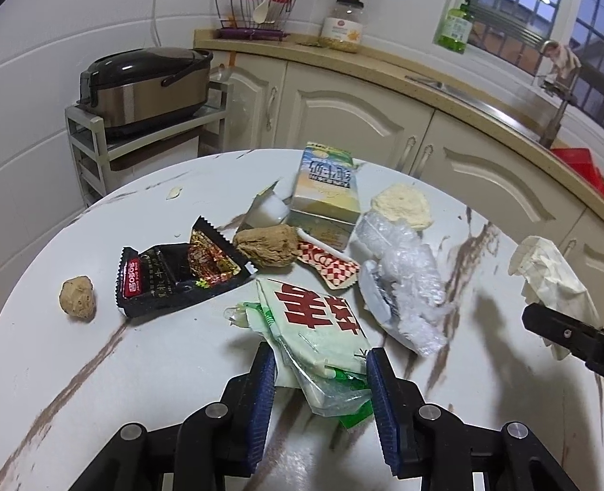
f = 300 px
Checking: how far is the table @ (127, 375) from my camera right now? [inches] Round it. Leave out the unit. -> 6
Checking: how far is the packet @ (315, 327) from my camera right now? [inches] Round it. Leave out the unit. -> 5
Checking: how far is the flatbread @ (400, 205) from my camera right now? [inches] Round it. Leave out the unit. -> 12
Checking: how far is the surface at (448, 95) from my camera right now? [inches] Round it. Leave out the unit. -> 25
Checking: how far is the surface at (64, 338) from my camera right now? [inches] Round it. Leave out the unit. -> 6
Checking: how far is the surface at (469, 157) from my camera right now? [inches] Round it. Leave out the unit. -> 25
